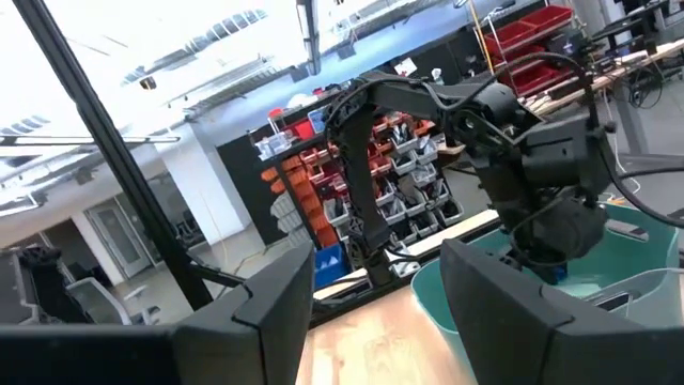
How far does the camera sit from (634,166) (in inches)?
100.81

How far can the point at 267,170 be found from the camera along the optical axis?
9.229ft

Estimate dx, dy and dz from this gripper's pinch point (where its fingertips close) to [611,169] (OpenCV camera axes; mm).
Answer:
(254, -44, 230)

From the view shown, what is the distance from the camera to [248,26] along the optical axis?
3876mm

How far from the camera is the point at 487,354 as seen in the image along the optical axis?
0.078m

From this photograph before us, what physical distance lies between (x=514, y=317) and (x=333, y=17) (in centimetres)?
487.8

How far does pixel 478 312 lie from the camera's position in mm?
82

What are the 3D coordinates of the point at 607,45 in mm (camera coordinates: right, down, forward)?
(2778, -1574, 3615)

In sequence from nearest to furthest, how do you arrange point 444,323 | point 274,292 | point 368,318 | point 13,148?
1. point 274,292
2. point 444,323
3. point 368,318
4. point 13,148

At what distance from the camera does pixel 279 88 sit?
4854mm

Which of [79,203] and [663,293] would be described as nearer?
[663,293]

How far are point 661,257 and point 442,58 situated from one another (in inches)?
187.68

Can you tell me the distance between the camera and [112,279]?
4400mm

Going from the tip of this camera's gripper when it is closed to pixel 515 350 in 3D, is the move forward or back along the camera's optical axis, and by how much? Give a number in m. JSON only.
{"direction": "back", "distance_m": 0.041}

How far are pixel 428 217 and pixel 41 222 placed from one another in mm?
4789

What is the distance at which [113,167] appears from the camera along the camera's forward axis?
65.2 cm

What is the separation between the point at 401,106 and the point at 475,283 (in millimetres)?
414

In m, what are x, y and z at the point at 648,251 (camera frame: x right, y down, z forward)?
(0.355, 0.066, 0.400)

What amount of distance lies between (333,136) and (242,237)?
4.535 m

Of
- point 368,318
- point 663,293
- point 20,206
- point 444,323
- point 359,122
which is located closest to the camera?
point 663,293

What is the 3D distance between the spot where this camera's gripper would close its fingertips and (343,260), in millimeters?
2473

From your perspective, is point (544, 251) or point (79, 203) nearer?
point (544, 251)

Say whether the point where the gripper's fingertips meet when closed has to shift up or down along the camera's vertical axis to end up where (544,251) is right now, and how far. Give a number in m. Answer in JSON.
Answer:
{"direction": "down", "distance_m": 0.049}

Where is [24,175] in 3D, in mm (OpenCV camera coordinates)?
(-3965, -236, 4254)

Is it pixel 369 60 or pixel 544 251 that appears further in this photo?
pixel 369 60

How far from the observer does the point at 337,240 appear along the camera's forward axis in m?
2.682

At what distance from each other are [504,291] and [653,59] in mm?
3041
